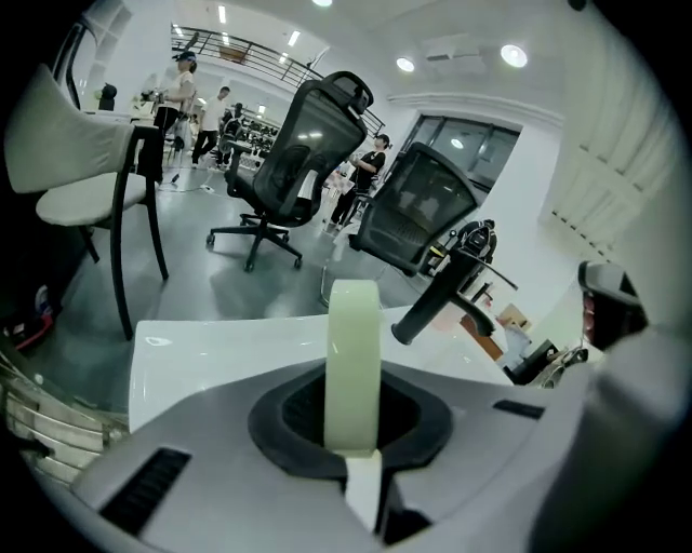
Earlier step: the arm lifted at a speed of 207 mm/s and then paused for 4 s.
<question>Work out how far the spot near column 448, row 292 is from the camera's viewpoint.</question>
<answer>8.6 in</answer>
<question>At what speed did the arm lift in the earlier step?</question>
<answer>207 mm/s</answer>
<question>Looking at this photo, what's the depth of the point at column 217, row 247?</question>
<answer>35.7 in</answer>
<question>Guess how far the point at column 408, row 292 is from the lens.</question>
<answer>77.4 in</answer>
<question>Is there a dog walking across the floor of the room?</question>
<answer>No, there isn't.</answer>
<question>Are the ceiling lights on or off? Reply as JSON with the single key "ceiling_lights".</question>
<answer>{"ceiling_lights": "on"}</answer>
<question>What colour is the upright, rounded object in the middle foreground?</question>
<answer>It is pale green.</answer>
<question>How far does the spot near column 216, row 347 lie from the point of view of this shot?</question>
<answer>4.9 in</answer>
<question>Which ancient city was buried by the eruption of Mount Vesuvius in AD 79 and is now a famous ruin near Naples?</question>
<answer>Pompeii was buried by the eruption of Mount Vesuvius.</answer>
